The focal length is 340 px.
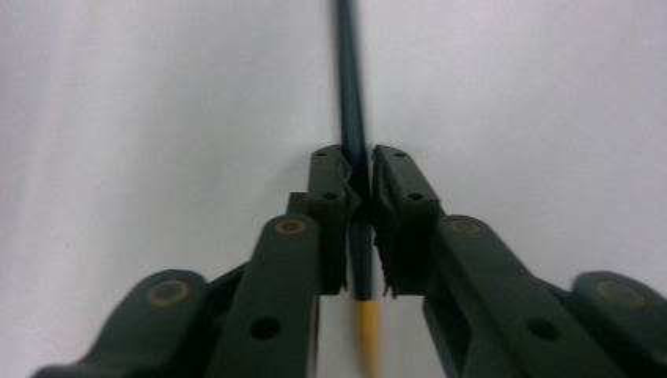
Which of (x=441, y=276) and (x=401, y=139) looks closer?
(x=441, y=276)

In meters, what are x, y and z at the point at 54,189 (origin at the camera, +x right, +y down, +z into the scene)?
(-0.088, 0.000, 0.107)

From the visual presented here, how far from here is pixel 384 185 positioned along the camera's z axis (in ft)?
0.290

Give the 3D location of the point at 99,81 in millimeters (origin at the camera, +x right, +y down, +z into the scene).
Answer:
(-68, -31, 98)

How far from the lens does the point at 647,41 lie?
0.319 feet

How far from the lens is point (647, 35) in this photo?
9.7 cm

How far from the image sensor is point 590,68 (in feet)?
0.324

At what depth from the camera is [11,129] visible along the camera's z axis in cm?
10.2

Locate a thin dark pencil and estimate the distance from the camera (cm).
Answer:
(350, 77), 9.9 cm

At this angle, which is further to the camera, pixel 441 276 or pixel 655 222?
pixel 655 222

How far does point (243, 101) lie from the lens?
0.329ft

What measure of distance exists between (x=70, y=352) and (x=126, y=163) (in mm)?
76

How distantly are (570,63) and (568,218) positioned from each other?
4.8cm

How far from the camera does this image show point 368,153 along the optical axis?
0.320 ft

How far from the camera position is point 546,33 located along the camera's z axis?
0.096 meters

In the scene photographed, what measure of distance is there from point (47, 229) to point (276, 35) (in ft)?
0.316

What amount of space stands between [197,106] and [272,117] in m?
0.022
